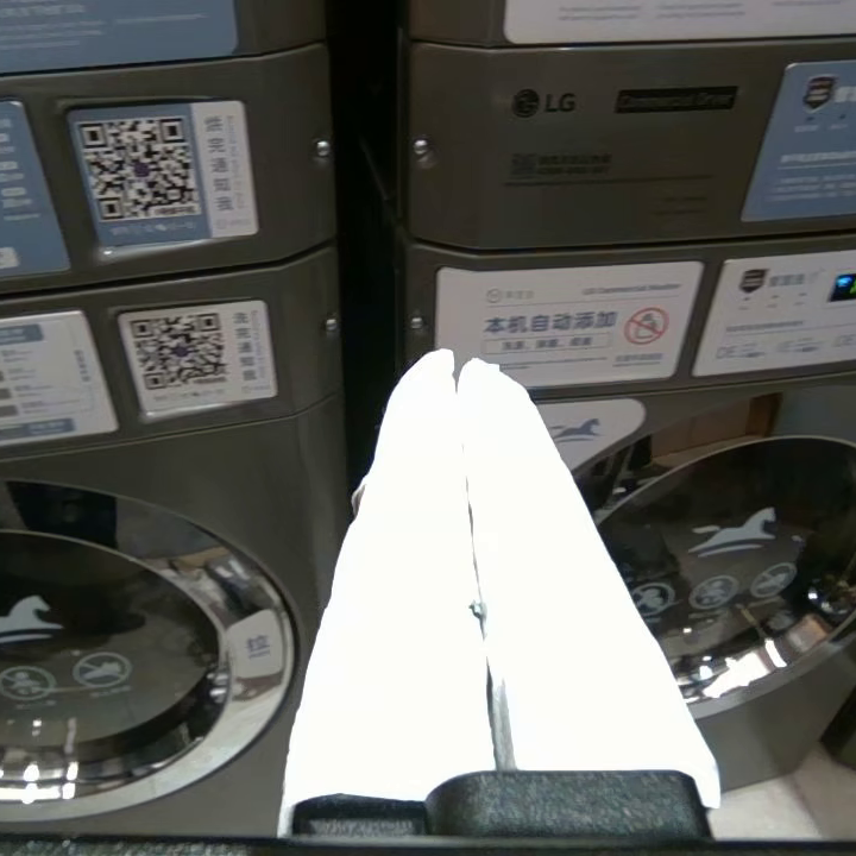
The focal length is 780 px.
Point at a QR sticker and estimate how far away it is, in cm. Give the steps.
Pixel: (196, 346)
Endpoints: (130, 366), (271, 345)
Size in the image = √((271 − 130)² + (366 − 345)²) = 143 px
Actual size ≈ 10.2 cm
Depth = focal length × actual size / size in the image = 780 × 10.2 / 143 = 55.6 cm
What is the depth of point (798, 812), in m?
1.205
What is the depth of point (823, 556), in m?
0.859
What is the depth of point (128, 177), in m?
0.476
